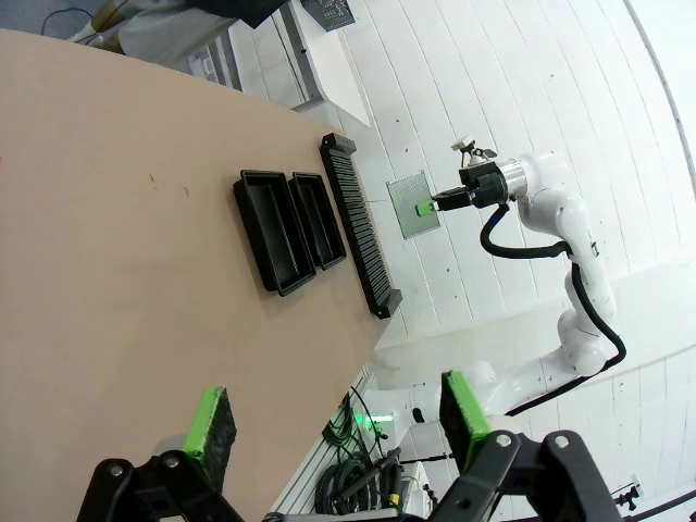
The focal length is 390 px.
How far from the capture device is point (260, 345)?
51.7 cm

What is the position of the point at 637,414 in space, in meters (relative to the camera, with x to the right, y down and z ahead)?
(1.757, 0.899, 1.801)

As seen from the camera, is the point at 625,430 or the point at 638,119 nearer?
the point at 638,119

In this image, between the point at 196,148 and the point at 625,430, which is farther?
the point at 625,430

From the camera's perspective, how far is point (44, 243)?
257 millimetres

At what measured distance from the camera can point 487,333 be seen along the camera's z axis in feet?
6.702

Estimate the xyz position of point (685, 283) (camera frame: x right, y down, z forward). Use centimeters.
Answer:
(189.2, 9.4, 161.8)

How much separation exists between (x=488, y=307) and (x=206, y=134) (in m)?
1.861

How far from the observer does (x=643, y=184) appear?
1.681 m

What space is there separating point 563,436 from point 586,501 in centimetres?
2.7

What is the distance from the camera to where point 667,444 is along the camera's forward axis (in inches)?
68.82

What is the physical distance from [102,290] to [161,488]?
11.10 inches

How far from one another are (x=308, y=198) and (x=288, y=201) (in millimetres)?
131

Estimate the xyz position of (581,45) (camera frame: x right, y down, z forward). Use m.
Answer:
(1.295, -1.228, 1.664)

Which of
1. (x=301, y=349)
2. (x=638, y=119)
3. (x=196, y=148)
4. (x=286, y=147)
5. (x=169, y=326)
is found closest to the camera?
(x=169, y=326)

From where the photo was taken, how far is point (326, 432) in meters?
0.881

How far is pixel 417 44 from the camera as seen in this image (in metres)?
1.972

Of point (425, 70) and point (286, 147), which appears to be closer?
point (286, 147)

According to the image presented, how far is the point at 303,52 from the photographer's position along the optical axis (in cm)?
116.3

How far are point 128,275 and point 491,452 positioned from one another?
35.5cm

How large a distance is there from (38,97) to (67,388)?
0.265 metres

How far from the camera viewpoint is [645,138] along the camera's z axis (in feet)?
5.362

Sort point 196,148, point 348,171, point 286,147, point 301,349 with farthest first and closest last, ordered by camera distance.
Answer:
point 348,171
point 286,147
point 301,349
point 196,148
